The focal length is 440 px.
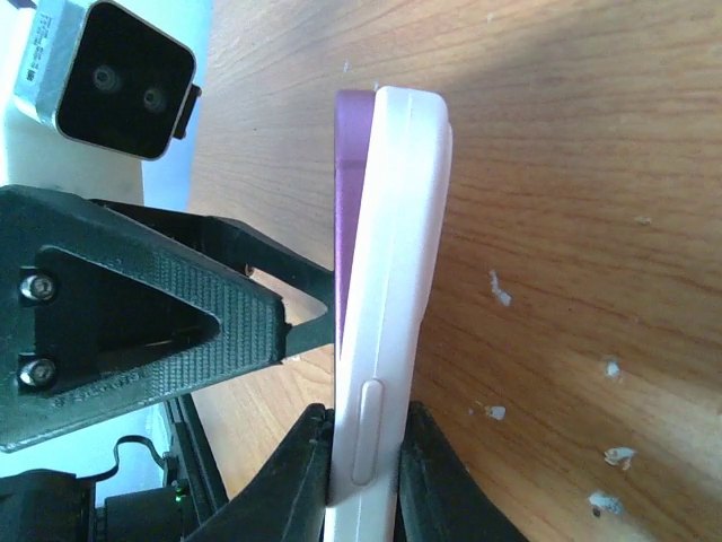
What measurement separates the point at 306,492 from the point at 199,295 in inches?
2.14

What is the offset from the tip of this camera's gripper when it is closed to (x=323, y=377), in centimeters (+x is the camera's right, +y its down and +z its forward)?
(-1.8, 1.5, 9.9)

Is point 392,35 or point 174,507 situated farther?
point 174,507

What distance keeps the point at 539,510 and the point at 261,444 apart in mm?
187

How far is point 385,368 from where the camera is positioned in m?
0.07

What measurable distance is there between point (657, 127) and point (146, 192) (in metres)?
0.57

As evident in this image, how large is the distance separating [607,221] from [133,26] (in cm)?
14.7

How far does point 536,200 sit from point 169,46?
13.2 cm

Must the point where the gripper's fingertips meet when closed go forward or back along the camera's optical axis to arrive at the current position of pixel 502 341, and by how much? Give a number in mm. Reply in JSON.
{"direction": "forward", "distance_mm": 18}

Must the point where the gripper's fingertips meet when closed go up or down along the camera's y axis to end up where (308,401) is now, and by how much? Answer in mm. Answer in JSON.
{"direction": "down", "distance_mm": 29}

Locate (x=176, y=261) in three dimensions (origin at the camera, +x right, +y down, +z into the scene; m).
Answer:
(-0.042, -0.002, 0.101)

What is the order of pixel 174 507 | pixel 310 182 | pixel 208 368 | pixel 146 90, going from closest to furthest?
1. pixel 208 368
2. pixel 146 90
3. pixel 310 182
4. pixel 174 507

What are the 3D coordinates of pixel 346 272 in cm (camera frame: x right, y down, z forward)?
(-0.2, 0.1, 7.4)

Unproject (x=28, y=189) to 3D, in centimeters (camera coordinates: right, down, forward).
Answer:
(-8.1, -1.9, 10.7)

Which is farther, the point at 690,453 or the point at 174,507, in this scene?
the point at 174,507

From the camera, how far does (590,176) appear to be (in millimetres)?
97

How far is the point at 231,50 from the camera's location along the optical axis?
376 mm

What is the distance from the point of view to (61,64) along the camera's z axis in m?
0.13

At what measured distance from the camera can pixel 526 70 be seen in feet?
0.37

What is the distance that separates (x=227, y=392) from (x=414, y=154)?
29.5 centimetres

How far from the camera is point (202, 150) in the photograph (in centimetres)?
44.9

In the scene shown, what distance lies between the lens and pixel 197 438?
1.222 feet

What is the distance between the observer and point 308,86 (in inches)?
9.14

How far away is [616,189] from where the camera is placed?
9.1cm

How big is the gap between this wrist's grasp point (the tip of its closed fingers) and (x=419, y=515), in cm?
3.5

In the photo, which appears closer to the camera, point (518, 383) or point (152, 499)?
point (518, 383)

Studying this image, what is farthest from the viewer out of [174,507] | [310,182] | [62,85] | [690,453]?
[174,507]
